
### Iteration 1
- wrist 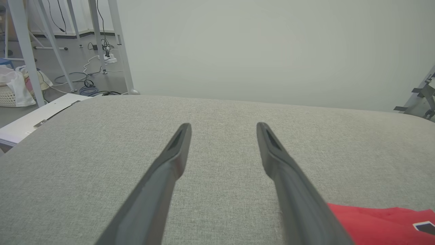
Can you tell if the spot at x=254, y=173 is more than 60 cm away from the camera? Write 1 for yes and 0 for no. 0
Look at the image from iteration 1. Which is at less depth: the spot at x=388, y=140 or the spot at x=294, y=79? the spot at x=388, y=140

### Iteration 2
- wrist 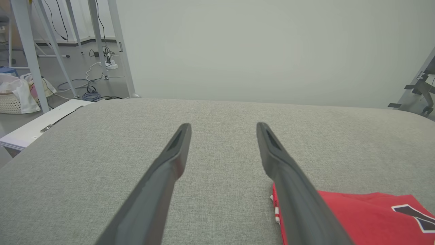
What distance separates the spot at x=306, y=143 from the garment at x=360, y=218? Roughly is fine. 16 cm
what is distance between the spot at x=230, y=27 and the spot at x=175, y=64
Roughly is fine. 25 cm
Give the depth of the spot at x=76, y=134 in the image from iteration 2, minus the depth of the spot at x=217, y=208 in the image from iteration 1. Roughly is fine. 12 cm
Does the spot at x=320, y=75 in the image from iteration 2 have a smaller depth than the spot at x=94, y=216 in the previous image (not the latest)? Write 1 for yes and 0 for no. 0
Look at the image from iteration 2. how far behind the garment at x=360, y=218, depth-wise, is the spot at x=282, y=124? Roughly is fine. 19 cm
